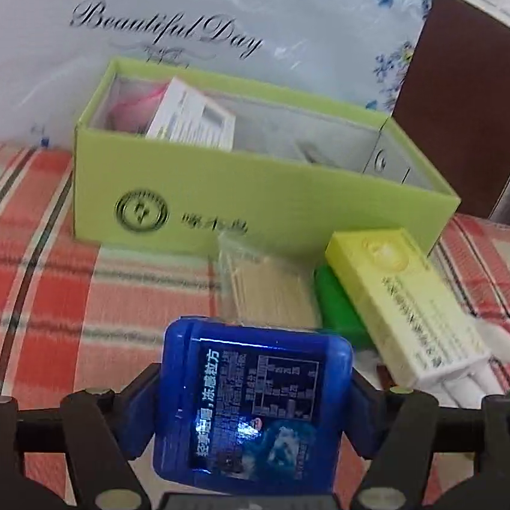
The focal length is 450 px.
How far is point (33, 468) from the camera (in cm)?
17.1
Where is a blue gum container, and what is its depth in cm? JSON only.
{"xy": [250, 417], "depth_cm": 11.5}
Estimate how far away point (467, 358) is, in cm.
24.1
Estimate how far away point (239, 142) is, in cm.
42.4
